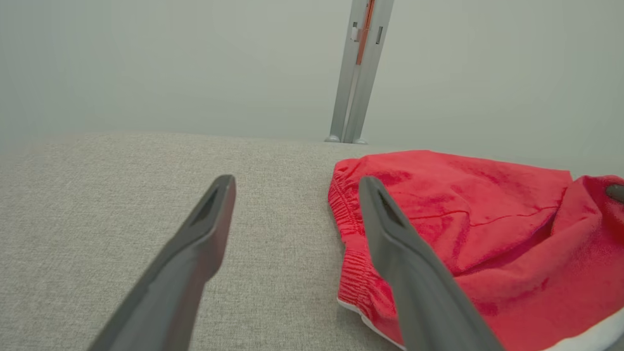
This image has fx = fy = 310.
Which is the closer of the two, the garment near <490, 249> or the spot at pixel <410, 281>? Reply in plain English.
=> In the comparison between the garment near <490, 249> and the spot at pixel <410, 281>, the closer to the camera is the spot at pixel <410, 281>.
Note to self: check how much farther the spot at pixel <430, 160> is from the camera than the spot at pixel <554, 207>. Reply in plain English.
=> From the camera, the spot at pixel <430, 160> is more distant than the spot at pixel <554, 207> by 2.9 in.
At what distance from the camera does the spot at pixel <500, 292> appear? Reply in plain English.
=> The spot at pixel <500, 292> lies at roughly 8.7 in from the camera.
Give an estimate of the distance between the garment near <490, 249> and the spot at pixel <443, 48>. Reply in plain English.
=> A string stretched from the garment near <490, 249> to the spot at pixel <443, 48> would measure 22.9 in.
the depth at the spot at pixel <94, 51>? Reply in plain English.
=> The camera sees the spot at pixel <94, 51> at a depth of 24.3 in.
